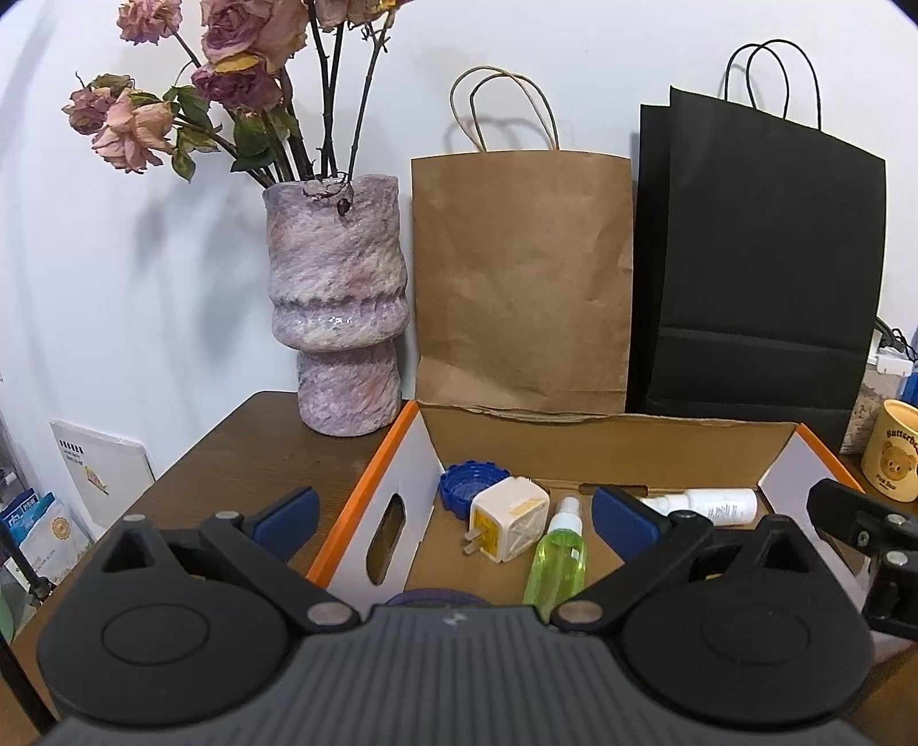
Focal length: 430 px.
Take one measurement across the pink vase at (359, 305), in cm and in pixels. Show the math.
Physical size: about 12.3 cm
Opposite edges: (273, 313), (406, 301)
Size in the image = sqrt((406 - 273)^2 + (313 - 301)^2) = 134 px
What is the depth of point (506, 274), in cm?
37.0
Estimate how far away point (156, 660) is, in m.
0.04
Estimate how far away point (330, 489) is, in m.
0.33
